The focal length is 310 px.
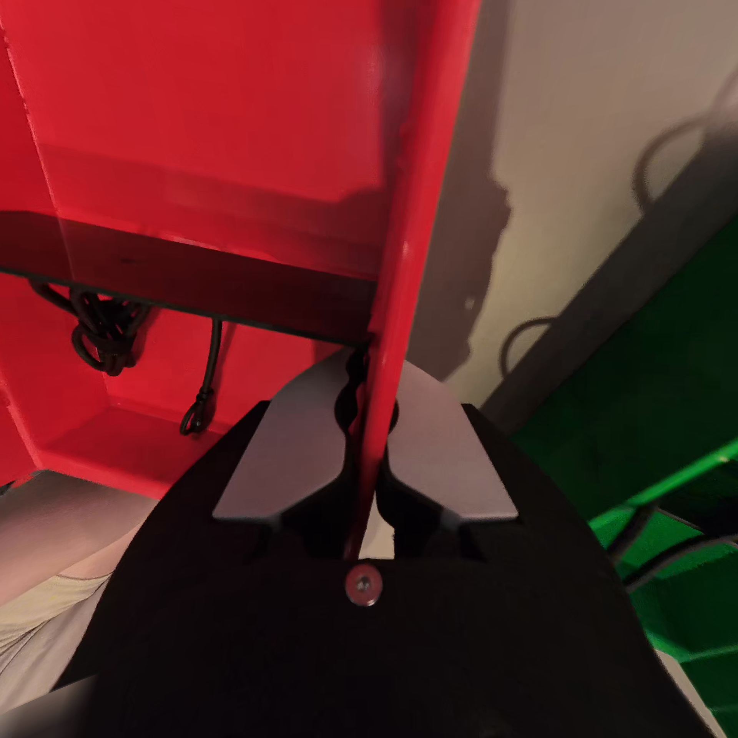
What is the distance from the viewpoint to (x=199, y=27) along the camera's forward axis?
0.119 m

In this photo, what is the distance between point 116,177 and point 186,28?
7.0cm

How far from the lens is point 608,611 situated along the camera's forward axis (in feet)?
0.166

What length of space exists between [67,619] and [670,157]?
2.019 ft

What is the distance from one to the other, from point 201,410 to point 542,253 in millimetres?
219

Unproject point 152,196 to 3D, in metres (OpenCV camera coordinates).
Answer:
(-0.104, -0.083, 0.149)

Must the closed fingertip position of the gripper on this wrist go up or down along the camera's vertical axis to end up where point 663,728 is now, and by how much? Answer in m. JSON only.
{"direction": "down", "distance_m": 0.052}

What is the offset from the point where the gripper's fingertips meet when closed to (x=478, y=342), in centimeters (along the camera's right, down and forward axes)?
(7.2, -1.0, 5.4)

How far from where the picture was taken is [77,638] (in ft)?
1.075

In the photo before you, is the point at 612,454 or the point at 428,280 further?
the point at 428,280

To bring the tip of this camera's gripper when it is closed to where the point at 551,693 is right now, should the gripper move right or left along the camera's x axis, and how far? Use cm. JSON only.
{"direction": "right", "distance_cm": 2.5}

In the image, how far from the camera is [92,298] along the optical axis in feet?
0.539

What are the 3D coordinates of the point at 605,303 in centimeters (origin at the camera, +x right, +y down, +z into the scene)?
(12.7, -3.6, 16.7)

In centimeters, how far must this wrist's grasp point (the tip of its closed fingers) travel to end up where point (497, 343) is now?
9.8

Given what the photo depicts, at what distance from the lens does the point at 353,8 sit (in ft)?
0.361

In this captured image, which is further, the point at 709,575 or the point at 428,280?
the point at 709,575

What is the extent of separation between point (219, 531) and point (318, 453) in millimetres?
26

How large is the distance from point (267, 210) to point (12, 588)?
0.373 metres

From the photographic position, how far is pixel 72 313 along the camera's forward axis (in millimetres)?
166

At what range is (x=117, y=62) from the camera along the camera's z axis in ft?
0.419

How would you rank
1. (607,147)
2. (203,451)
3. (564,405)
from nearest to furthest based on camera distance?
(607,147) < (564,405) < (203,451)

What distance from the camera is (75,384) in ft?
0.646

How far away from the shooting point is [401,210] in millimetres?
77

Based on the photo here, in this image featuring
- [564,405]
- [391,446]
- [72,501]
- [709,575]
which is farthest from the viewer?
[72,501]

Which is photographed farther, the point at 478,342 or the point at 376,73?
the point at 478,342

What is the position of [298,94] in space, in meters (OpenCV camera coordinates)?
(-0.028, -0.109, 0.123)

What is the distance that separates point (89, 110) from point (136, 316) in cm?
9.2
